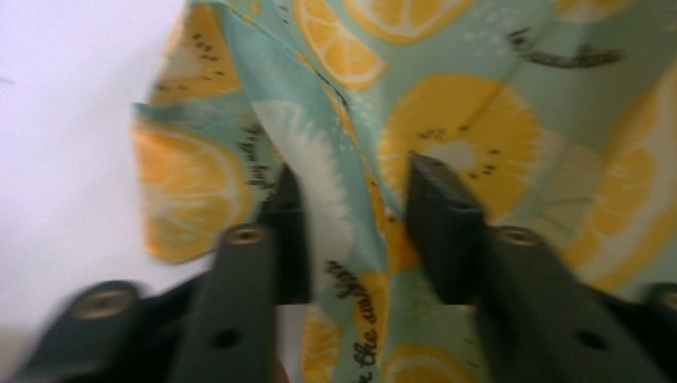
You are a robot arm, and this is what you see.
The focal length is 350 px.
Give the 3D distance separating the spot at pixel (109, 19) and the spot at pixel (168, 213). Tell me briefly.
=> 4.0 inches
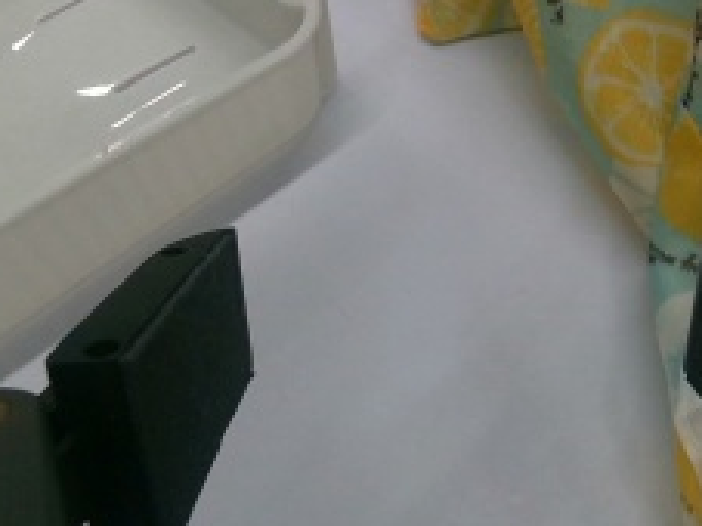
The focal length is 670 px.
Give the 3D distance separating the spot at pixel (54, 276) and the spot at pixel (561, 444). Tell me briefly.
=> 5.9 inches
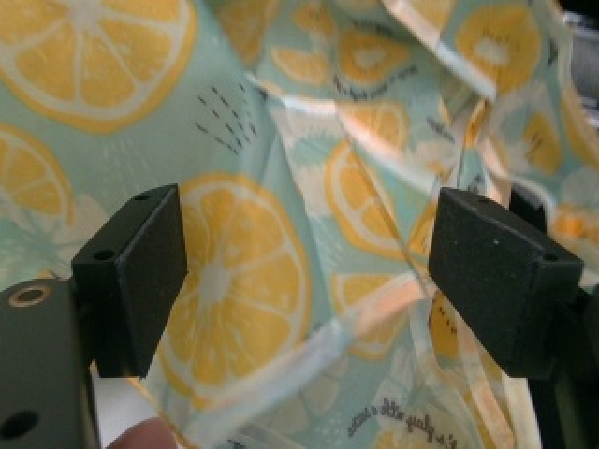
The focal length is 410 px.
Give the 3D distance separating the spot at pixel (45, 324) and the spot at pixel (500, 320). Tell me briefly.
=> 3.3 inches
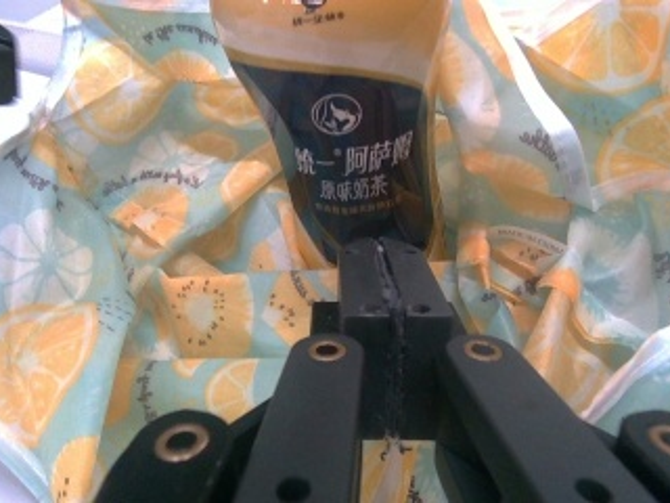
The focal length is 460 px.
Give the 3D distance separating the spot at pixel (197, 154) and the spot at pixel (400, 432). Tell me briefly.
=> 7.2 inches
